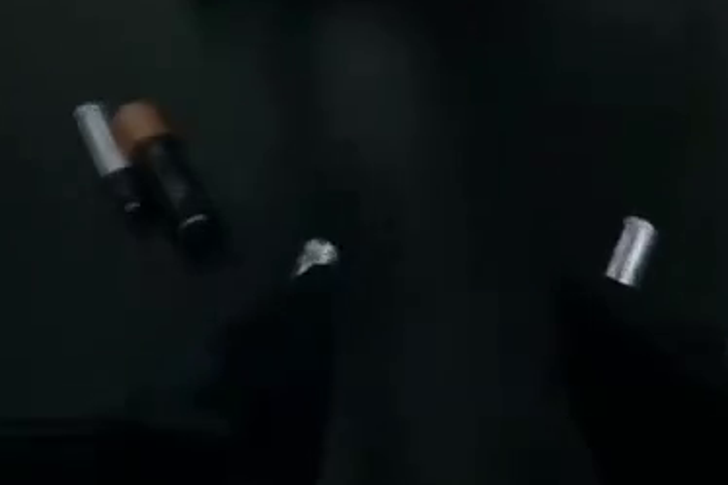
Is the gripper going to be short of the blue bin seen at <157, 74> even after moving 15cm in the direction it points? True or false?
not visible

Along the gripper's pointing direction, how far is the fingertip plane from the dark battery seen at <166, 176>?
7.0cm

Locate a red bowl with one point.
not in frame

